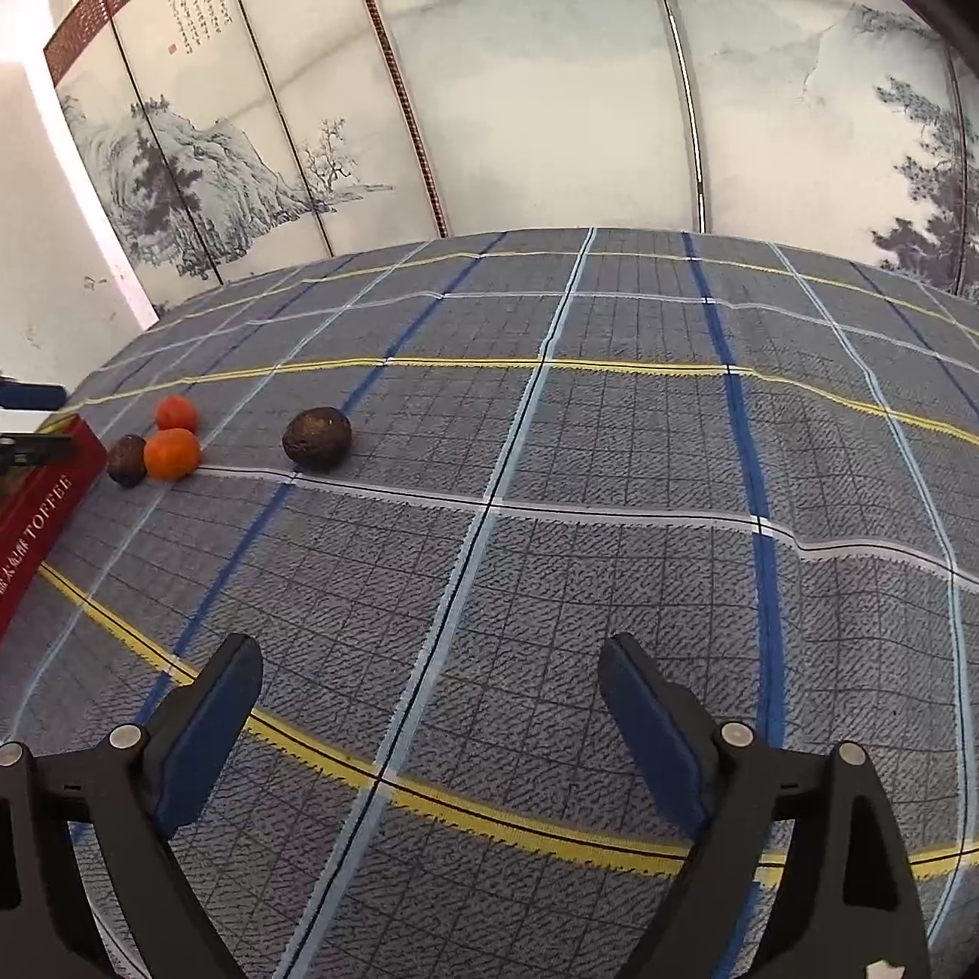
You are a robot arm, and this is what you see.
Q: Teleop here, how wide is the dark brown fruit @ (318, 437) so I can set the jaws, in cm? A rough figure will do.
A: approximately 3 centimetres
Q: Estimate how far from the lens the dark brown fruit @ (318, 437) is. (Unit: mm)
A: approximately 216 millimetres
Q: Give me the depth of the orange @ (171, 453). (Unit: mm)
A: approximately 246 millimetres
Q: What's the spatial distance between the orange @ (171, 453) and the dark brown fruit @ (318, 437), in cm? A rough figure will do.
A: approximately 11 centimetres
